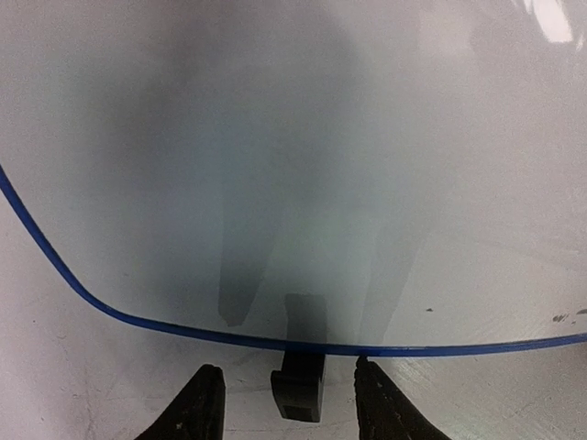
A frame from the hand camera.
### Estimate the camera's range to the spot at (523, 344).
Around 0.099 m.

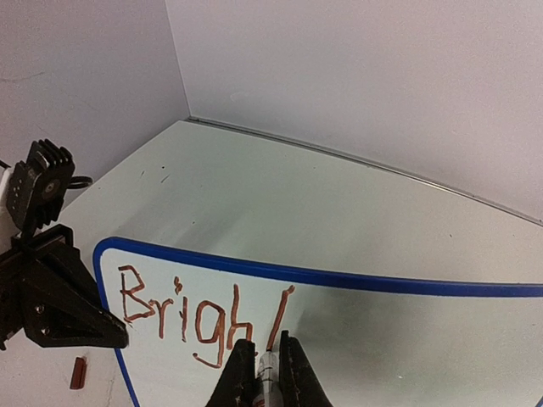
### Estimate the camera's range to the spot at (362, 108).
Around 0.470 m.

